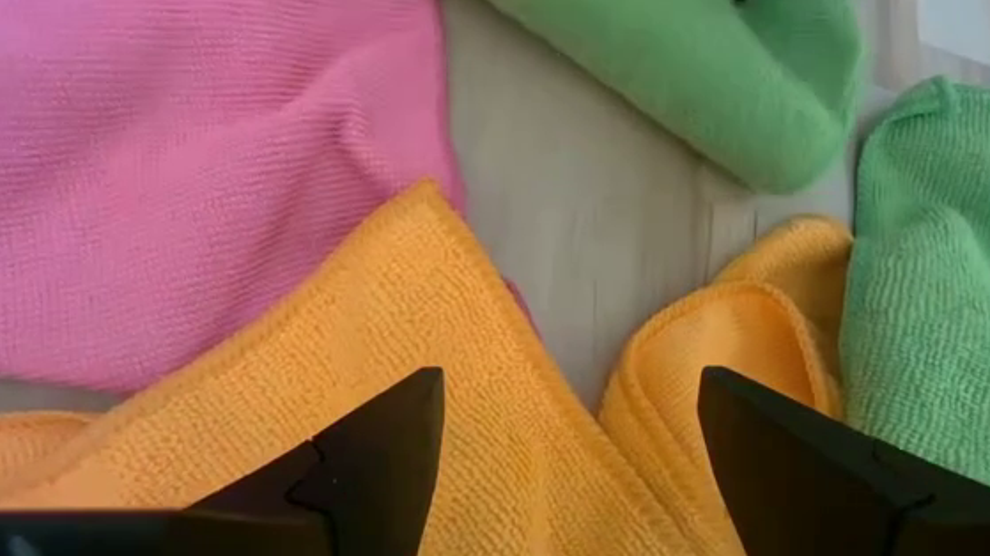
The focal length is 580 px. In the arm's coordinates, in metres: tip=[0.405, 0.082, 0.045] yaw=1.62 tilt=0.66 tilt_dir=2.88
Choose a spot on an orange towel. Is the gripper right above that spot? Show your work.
Orange towel: pixel (372, 323)
Spot straight below the gripper: (528, 403)
Offset right in the image ≈ -0.041 m
Offset up in the image ≈ 0.019 m
Image right, in the arm's axes = (cos(yaw), sin(yaw)) = (cos(1.62), sin(1.62)) = (-0.049, 0.999)
Image up, in the arm's axes = (-sin(yaw), cos(yaw)) = (-0.999, -0.049)
Move = offset right × image right + offset up × image up = -0.041 × (-0.049, 0.999) + 0.019 × (-0.999, -0.049) = (-0.017, -0.042) m
Goal = tip + move = (0.405, 0.082) + (-0.017, -0.042) = (0.388, 0.040) m
Length of the move = √((-0.017)² + (-0.042)²) = 0.045 m
Lined up (within 0.02 m)? 0.045 ≥ 0.02, so no
